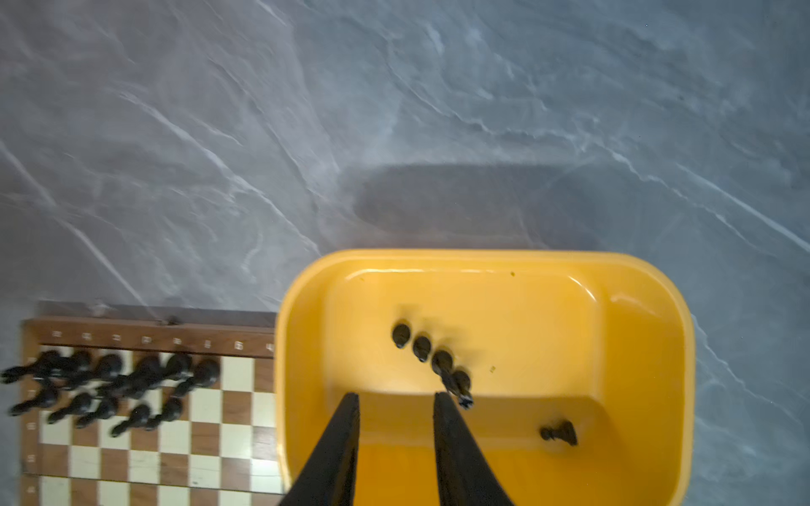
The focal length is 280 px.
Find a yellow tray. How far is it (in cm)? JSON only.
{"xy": [566, 331], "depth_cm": 22.6}
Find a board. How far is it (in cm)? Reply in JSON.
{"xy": [206, 461], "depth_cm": 22.9}
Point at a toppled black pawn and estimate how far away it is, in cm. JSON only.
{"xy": [80, 405], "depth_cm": 22.5}
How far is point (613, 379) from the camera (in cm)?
21.5
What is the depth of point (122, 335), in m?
0.230
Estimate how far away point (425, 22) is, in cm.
22.9
